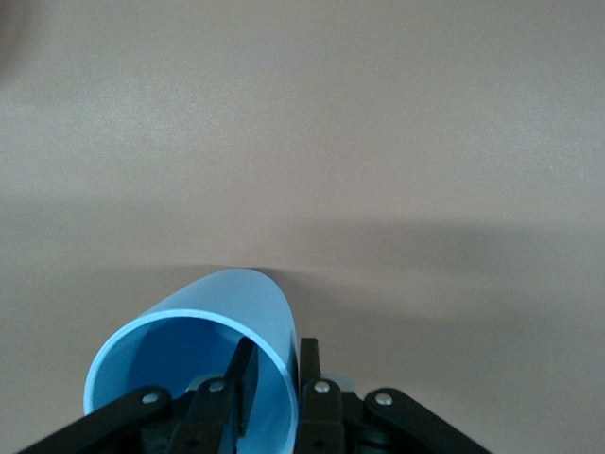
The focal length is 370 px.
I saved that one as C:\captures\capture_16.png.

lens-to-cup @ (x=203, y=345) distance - 9 inches
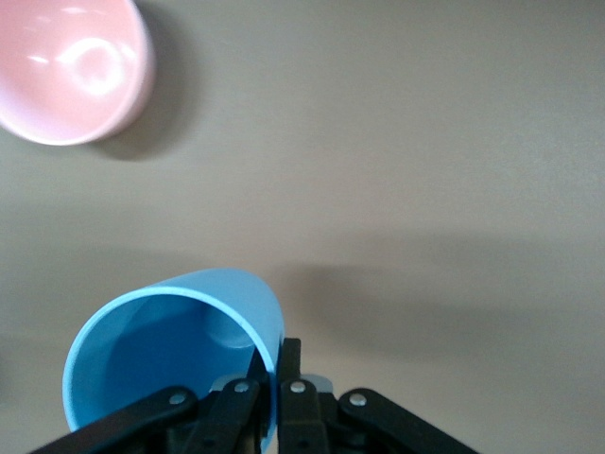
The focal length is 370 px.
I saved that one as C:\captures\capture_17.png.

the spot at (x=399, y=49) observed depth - 12 inches
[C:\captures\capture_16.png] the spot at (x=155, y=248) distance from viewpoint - 9 inches
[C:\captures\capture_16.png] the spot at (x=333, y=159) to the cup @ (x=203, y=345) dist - 5 inches
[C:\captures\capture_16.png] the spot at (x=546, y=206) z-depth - 9 inches
